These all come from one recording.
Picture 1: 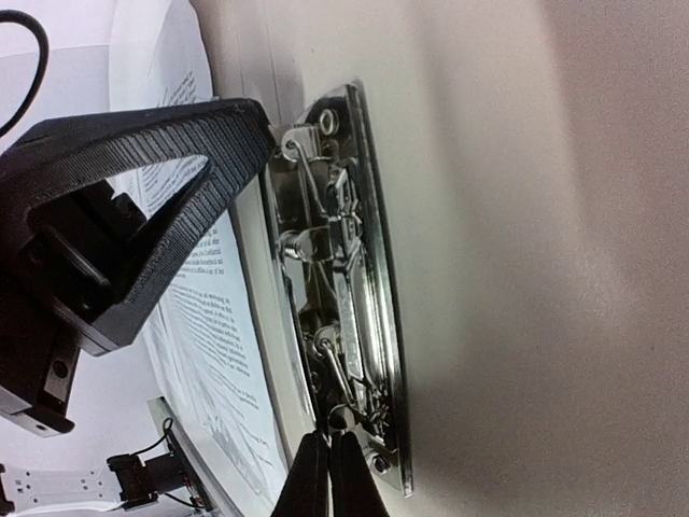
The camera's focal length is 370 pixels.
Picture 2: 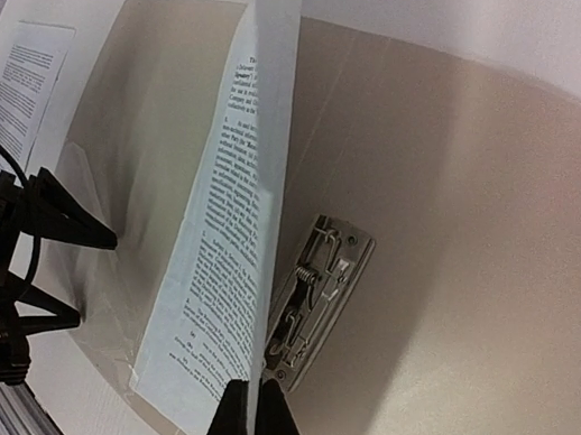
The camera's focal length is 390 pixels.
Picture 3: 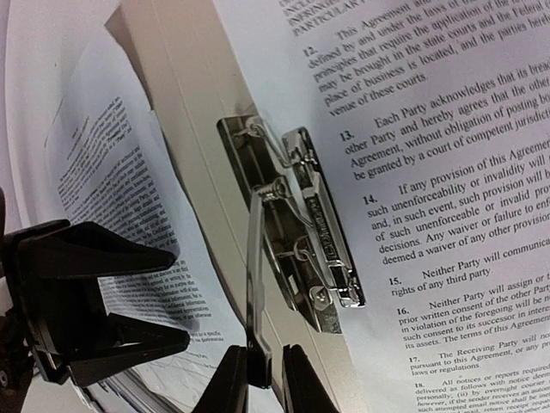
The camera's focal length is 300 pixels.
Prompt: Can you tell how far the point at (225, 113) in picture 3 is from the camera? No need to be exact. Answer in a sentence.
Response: The scene depth at the point at (225, 113) in picture 3 is 12 centimetres.

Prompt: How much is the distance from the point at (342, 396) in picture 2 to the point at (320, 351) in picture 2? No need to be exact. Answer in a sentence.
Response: Measured in 3D, the distance from the point at (342, 396) in picture 2 to the point at (320, 351) in picture 2 is 3 centimetres.

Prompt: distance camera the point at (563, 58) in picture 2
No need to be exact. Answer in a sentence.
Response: Relative to the camera, the point at (563, 58) in picture 2 sits at a depth of 15 centimetres.

